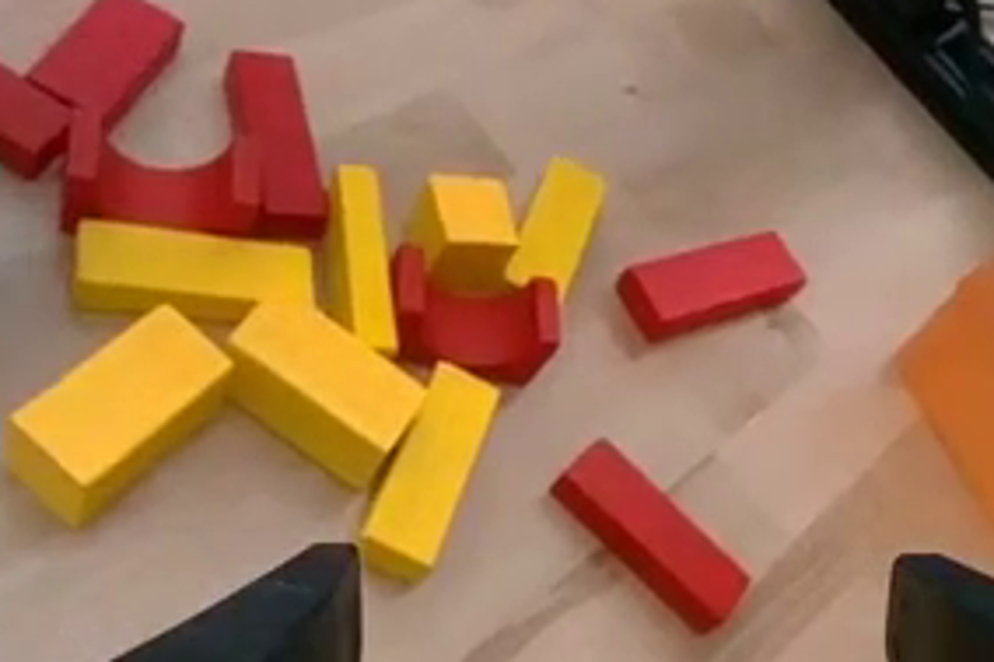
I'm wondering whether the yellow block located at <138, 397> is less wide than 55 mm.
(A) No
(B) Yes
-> B
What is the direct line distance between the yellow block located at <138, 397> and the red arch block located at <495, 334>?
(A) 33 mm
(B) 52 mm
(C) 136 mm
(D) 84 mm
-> C
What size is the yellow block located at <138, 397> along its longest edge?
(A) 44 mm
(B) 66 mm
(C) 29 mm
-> B
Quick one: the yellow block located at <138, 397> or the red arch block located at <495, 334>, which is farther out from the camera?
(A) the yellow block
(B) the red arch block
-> B
